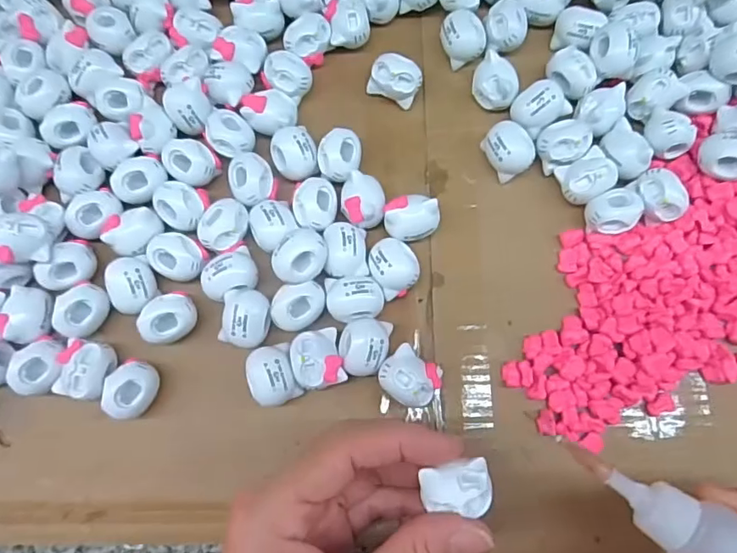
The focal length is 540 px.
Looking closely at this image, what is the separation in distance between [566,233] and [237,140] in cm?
16.6

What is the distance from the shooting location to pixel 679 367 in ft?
0.79

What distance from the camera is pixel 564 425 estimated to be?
237mm

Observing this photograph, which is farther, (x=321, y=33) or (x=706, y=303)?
(x=321, y=33)

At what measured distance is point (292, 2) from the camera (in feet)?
0.90

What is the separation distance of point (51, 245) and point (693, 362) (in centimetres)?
29.3

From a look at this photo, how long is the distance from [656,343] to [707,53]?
0.14m

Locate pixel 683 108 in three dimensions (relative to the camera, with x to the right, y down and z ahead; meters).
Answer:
(0.157, -0.084, 0.267)

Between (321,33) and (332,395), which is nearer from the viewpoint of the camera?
(332,395)

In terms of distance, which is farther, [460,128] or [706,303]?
[460,128]

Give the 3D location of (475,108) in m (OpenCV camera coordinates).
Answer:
(0.056, -0.088, 0.282)

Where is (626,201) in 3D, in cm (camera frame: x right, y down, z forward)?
(12.0, -3.5, 25.0)

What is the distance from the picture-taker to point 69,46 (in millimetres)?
274

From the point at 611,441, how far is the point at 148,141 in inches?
10.07

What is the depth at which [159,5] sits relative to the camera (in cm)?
27.5

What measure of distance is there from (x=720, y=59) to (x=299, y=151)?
0.20 m

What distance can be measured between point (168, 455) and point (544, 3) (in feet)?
0.94

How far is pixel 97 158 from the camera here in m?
0.26

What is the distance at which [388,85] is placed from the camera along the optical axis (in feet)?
0.89

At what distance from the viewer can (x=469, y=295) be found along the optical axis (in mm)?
257

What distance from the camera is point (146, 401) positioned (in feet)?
0.78
